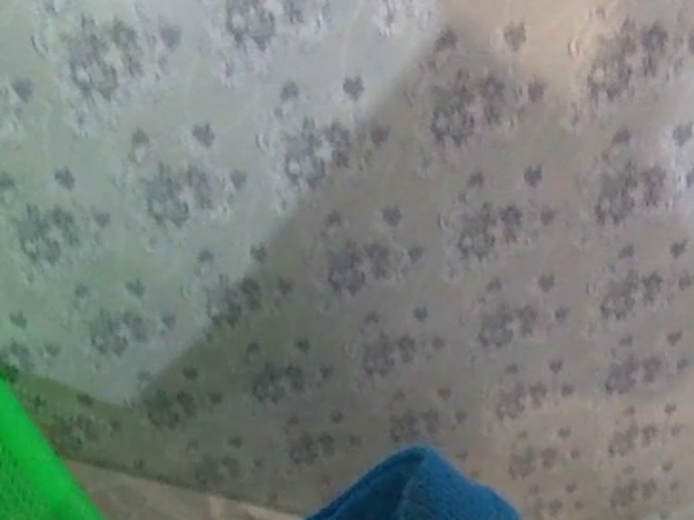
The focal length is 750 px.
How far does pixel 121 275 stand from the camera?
0.49m

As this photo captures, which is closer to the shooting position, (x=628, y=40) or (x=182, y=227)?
(x=628, y=40)

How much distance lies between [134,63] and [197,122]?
4.2cm

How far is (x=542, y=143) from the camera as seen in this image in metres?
0.41

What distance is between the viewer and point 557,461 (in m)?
0.62

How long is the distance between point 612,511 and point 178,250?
0.47 meters

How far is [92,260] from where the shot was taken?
485 millimetres

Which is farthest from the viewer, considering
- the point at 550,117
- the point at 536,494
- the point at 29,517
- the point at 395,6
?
the point at 536,494

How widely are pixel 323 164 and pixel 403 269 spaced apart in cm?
9.1

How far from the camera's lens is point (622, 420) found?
57.9cm

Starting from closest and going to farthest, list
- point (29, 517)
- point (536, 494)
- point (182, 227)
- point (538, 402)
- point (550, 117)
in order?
point (550, 117) < point (182, 227) < point (29, 517) < point (538, 402) < point (536, 494)

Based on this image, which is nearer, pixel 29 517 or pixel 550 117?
pixel 550 117

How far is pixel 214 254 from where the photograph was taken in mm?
479

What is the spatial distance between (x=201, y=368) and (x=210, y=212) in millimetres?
143

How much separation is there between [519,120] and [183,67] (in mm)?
178

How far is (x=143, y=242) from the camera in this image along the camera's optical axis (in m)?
0.47

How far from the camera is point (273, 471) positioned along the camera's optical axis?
634 millimetres

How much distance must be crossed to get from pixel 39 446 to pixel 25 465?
0.01m

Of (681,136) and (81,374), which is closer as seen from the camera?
(681,136)

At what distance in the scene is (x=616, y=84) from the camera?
1.276 feet

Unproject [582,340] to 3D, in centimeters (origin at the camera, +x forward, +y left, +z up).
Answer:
(51.8, -16.9, -5.7)

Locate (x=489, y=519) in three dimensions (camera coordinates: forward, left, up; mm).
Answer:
(82, -16, -29)

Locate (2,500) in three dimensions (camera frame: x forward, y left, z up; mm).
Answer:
(527, 231, -163)
